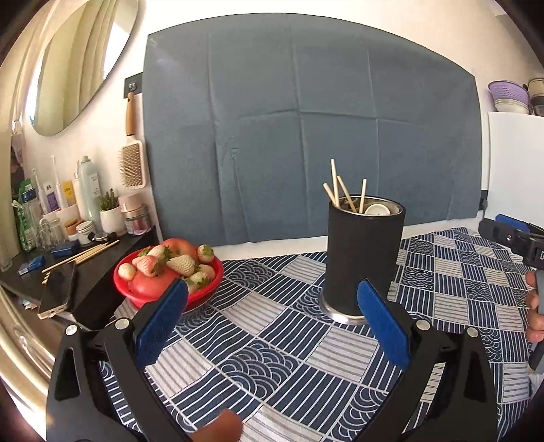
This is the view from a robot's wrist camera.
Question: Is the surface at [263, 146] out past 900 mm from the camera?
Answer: no

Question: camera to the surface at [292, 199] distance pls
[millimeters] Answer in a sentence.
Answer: The surface at [292, 199] lies at roughly 499 mm from the camera.

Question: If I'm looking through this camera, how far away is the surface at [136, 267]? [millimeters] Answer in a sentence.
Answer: The z-distance from the camera to the surface at [136, 267] is 268 mm.

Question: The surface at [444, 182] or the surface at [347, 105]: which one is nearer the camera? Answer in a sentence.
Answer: Between the surface at [444, 182] and the surface at [347, 105], the one that comes first in depth is the surface at [347, 105].

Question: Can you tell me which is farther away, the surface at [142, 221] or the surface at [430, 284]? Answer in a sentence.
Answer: Of the surface at [142, 221] and the surface at [430, 284], the more distant from the viewpoint is the surface at [142, 221].

